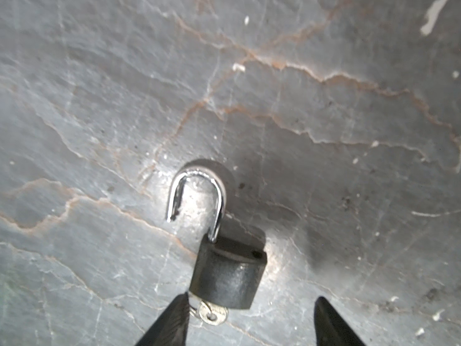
finger alignment to the key at pixel (213, 314): 2.1 centimetres to the left / 2.8 centimetres down
closer to TCP (the shackle at pixel (196, 193)/the padlock at pixel (228, 277)): the padlock
remaining end effector advance to the key at pixel (213, 314): 1.5 centimetres
